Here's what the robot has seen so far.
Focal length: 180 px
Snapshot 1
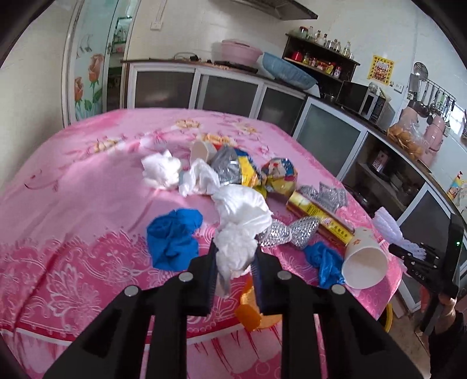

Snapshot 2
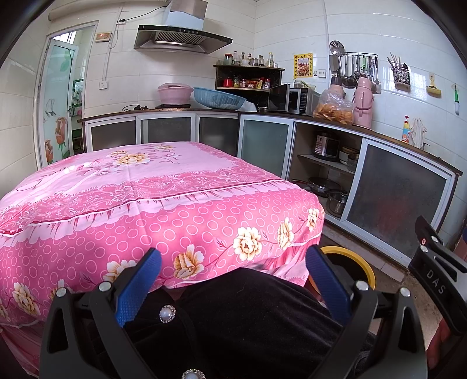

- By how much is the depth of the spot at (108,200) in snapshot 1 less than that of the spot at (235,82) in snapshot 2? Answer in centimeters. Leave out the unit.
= 167
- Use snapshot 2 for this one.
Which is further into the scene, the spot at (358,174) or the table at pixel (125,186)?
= spot at (358,174)
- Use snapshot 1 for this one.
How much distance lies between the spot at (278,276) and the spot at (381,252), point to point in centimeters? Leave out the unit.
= 19
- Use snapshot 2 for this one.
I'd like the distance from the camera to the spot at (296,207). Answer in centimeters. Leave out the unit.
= 33
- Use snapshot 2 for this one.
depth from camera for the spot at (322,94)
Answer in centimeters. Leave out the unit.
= 93
